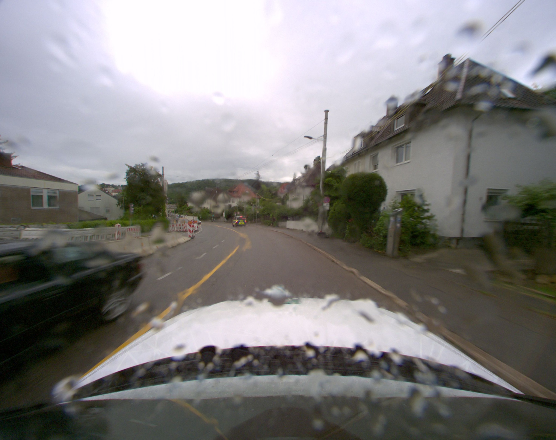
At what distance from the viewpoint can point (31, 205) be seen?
68.2 feet

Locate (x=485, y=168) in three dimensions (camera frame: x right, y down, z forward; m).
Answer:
(8.99, -2.19, 9.20)

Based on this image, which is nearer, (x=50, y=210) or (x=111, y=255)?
(x=111, y=255)

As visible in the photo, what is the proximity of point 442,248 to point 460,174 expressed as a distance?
330 centimetres

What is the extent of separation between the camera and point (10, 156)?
22.0 meters

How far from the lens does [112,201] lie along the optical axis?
48590 millimetres

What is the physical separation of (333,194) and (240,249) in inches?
323

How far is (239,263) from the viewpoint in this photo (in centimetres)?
725

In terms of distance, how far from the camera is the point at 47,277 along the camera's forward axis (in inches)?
89.3

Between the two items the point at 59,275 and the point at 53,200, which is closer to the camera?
the point at 59,275

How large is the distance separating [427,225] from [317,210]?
945 cm

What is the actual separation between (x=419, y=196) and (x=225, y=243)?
11482mm

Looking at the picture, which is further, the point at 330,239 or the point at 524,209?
the point at 330,239

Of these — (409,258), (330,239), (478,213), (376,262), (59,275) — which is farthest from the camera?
(330,239)

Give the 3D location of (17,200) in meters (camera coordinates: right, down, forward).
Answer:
(-24.76, -1.67, 19.46)

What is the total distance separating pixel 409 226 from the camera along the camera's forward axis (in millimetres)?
8661

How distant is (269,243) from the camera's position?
12.7 m

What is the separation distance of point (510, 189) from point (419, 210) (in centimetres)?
455

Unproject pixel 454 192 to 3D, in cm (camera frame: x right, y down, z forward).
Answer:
(753, -115, 910)

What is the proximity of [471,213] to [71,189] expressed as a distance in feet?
126

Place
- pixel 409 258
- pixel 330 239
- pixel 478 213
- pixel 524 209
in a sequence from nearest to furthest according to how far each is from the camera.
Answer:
pixel 409 258 < pixel 524 209 < pixel 478 213 < pixel 330 239

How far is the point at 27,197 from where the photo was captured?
20419mm

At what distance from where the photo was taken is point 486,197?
1032 cm
